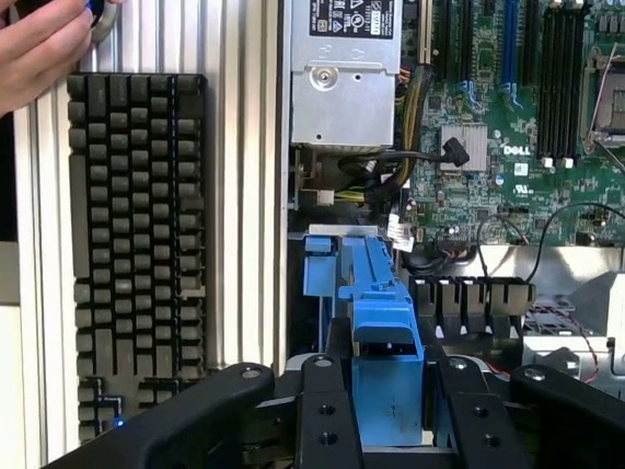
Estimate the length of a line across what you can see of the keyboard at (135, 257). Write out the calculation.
True size ≈ 12.0 cm
Endpoints: (73, 257), (204, 257)
Size in the image = 204 - 73 = 131 px
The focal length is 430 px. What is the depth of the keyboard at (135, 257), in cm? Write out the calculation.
Distance = focal length * true size / size in the image = 430 * 12.0 / 131 = 39.4 cm
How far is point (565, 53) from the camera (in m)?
0.409
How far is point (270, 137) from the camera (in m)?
0.425
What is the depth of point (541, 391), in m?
0.096
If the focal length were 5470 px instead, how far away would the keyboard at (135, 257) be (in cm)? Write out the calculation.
Distance = focal length * true size / size in the image = 5470 * 12.0 / 131 = 501.1 cm
